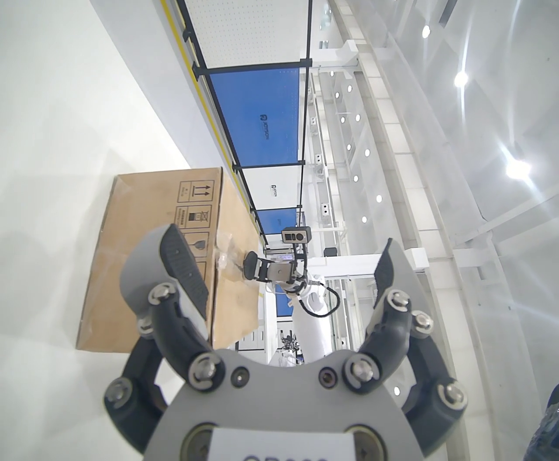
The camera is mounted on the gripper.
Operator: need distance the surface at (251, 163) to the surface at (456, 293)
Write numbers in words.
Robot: five hundred thirteen centimetres
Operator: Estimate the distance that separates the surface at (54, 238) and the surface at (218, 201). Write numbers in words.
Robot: eighteen centimetres
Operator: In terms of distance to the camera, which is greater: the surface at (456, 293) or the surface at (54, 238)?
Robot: the surface at (456, 293)
